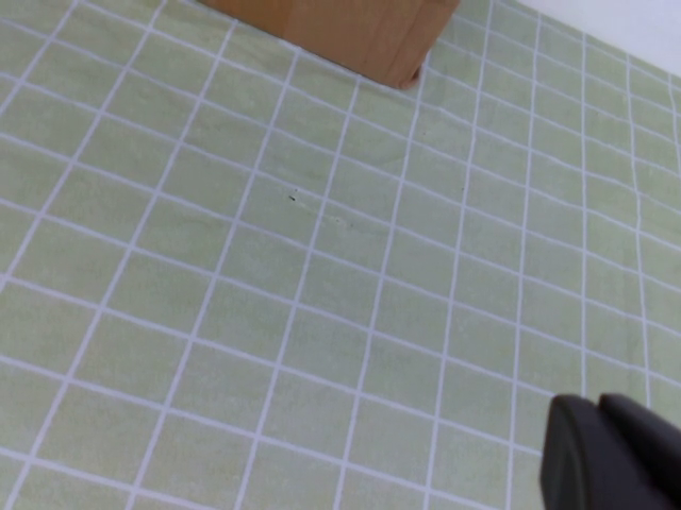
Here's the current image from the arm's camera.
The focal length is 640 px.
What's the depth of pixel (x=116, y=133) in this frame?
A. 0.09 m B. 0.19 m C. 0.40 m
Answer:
C.
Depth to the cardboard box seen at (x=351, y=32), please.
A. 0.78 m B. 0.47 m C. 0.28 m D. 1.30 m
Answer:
B.
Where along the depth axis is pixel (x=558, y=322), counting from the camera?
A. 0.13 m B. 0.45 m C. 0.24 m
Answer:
B.
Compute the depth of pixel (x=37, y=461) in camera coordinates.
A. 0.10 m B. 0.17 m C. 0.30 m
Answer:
C.
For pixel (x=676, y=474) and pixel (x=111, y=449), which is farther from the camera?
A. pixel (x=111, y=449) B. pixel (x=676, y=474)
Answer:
A.
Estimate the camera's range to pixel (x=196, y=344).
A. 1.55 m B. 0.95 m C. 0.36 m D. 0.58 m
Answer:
C.
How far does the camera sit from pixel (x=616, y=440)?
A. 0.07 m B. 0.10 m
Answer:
B.
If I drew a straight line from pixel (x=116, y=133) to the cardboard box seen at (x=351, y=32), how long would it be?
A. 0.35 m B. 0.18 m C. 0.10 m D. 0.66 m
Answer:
B.
